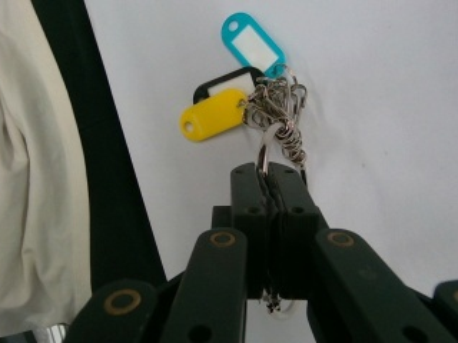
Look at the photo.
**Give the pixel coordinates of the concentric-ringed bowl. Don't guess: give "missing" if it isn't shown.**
missing

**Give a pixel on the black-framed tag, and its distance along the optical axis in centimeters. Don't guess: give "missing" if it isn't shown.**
(219, 83), 19.2 centimeters

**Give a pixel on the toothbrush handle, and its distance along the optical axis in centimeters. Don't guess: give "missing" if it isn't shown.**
missing

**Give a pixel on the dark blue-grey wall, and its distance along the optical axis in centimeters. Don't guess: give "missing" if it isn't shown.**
missing

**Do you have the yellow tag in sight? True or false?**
true

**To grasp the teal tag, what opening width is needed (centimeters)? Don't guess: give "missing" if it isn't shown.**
2.3 centimeters

